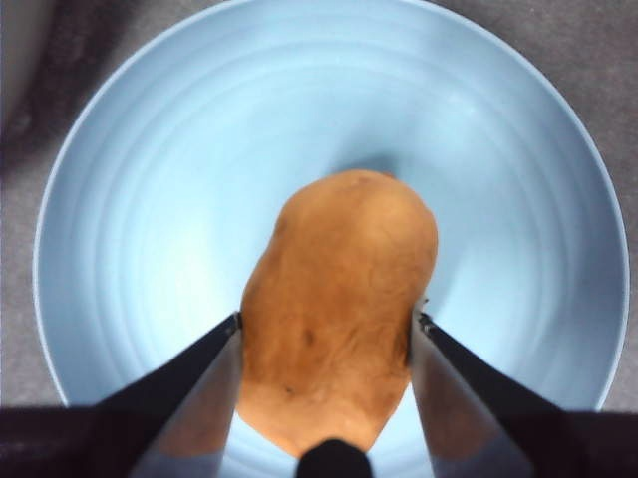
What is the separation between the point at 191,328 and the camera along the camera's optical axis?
0.178m

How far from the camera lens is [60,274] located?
6.34 inches

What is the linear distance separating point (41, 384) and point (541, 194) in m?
0.215

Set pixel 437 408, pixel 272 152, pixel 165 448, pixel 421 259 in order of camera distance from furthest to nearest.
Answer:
pixel 272 152 → pixel 421 259 → pixel 437 408 → pixel 165 448

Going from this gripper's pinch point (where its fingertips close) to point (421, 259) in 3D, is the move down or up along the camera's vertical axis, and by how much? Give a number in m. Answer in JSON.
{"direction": "up", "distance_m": 0.020}

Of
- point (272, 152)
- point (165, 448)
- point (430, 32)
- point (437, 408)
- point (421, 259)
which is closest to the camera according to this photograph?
point (165, 448)

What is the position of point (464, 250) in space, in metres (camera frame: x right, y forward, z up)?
(0.052, 0.171, -0.005)

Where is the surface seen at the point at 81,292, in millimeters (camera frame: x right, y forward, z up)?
(-90, 166, -20)

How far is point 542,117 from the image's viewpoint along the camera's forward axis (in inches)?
5.92

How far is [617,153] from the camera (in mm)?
167

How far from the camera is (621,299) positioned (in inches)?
5.85

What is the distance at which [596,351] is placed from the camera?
0.507 feet

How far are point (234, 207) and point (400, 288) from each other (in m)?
0.078

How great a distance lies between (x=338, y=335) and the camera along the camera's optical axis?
0.389 ft

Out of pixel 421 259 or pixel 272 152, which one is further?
pixel 272 152

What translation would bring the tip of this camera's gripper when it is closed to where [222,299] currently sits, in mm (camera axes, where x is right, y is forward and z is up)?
(-41, 44, 2)

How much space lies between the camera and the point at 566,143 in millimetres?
150

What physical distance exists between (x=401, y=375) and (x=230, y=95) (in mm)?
110

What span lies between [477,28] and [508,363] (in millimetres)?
120

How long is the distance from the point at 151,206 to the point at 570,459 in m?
0.152

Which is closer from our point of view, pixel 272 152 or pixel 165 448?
pixel 165 448

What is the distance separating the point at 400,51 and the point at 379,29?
0.034ft

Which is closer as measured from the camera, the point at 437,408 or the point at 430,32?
the point at 437,408

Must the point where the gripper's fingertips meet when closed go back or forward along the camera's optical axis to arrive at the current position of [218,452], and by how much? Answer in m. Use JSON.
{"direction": "back", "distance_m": 0.021}

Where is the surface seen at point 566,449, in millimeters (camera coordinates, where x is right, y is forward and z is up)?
(33, 63, -29)

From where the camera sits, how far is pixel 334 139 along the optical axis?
0.167 meters

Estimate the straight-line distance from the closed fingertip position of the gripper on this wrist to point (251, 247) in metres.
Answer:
0.055
